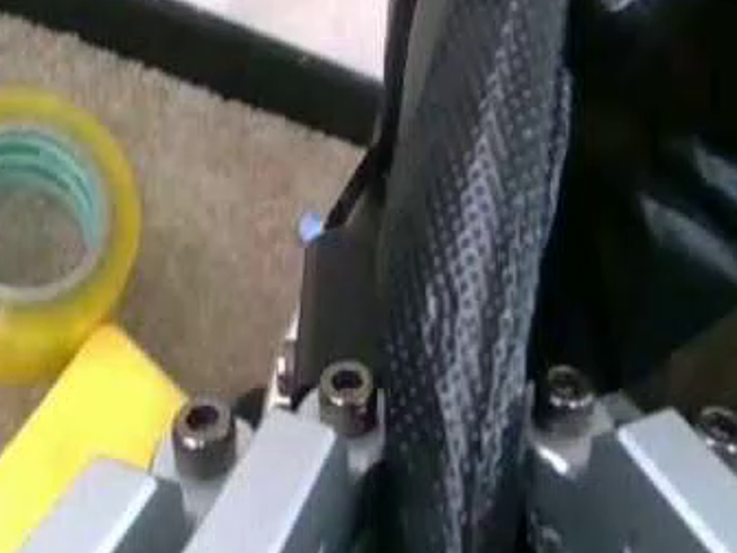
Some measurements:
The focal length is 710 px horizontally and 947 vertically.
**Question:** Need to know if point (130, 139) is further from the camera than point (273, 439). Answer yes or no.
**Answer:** Yes

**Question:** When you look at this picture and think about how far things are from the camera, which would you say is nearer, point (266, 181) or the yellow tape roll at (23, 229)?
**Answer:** That's the yellow tape roll at (23, 229).

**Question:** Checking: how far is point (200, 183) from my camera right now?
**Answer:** The camera is 47.6 centimeters from point (200, 183).

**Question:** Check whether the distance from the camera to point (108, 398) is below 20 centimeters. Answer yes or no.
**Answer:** No

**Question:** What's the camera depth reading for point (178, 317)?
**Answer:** It's about 43.6 centimeters away.

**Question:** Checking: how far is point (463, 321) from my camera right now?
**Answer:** Looks like 9.0 centimeters.

